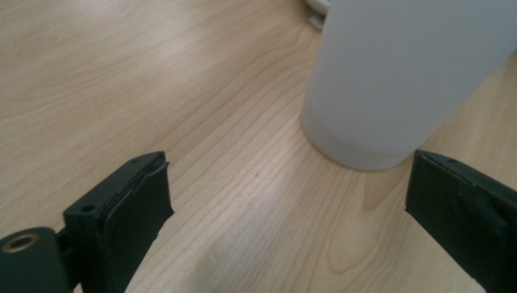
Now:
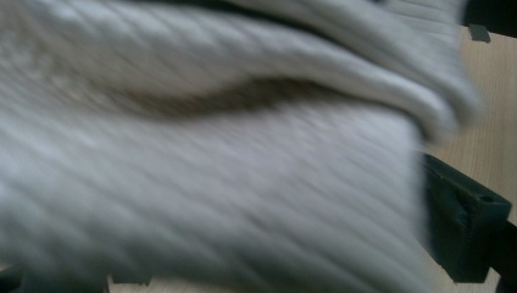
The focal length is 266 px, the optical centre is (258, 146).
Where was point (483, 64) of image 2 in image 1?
out of view
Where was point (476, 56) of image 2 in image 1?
out of view
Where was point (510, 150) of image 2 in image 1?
out of view
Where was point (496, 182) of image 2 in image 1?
out of view
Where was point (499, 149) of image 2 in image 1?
out of view
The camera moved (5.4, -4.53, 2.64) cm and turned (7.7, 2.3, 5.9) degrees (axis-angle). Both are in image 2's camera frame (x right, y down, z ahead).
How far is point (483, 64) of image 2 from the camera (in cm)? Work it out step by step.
Same point in image 1: out of view, so can't triangulate
Estimated depth ≈ 30.4 cm
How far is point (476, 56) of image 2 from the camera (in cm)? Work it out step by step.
Same point in image 1: out of view, so can't triangulate
Estimated depth ≈ 31.4 cm
